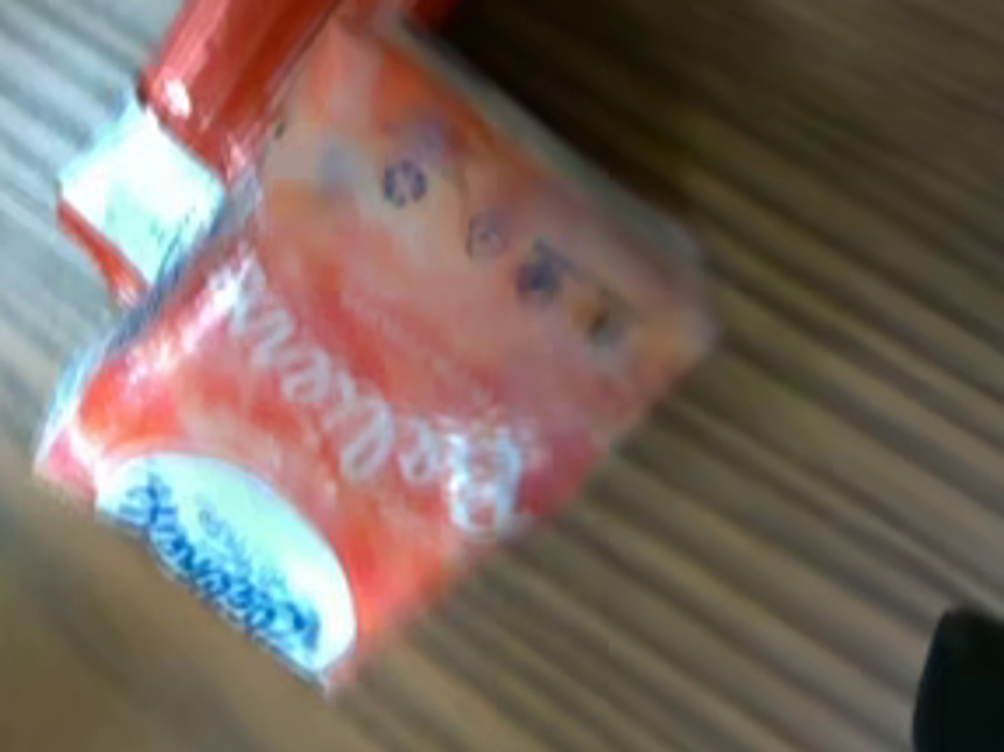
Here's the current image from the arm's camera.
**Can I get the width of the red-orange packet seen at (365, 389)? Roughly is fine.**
5 centimetres

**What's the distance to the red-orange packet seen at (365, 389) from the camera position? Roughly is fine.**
12 centimetres

